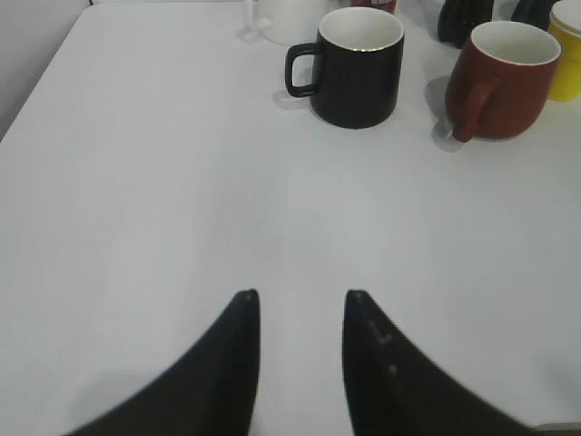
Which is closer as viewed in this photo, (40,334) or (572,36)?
(40,334)

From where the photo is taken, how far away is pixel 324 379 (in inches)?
11.27

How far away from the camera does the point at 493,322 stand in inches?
12.26

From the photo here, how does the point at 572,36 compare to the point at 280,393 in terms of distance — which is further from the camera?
the point at 572,36

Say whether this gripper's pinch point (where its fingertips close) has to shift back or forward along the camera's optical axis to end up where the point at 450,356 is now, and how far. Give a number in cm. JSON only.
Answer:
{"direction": "forward", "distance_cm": 17.5}

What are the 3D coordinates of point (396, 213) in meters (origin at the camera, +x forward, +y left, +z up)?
(0.379, -0.090, -0.008)

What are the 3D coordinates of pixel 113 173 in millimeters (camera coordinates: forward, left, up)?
(412, 163, 27)

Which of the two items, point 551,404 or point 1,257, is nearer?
point 551,404

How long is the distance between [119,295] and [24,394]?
0.266 ft

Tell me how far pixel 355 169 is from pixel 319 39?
0.413 feet

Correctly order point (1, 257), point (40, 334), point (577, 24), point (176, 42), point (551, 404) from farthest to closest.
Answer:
point (176, 42) → point (577, 24) → point (1, 257) → point (40, 334) → point (551, 404)

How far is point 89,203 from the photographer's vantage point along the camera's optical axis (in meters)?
0.39

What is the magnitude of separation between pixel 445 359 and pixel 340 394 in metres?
0.07

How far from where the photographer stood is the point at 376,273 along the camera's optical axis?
1.110ft

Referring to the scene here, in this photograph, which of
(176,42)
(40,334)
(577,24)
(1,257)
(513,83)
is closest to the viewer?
(40,334)

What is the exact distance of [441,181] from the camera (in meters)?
0.40

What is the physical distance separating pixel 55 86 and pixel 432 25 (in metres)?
0.47

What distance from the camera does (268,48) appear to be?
1.835 ft

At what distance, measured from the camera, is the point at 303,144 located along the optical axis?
17.22 inches

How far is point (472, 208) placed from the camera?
1.251 feet

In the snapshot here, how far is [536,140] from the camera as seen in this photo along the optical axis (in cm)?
44.0

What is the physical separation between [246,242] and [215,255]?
1.05 inches

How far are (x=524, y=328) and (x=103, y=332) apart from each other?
0.946 feet

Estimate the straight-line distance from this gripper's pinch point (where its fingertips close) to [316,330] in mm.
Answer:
196

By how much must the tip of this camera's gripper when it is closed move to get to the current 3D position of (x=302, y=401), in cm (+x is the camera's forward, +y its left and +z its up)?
(15.7, -0.5, -9.0)

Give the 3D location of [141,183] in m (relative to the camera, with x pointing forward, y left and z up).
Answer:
(0.404, 0.135, 0.018)

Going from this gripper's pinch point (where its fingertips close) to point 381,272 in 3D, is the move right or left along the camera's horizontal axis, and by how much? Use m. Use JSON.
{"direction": "right", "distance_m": 0.067}
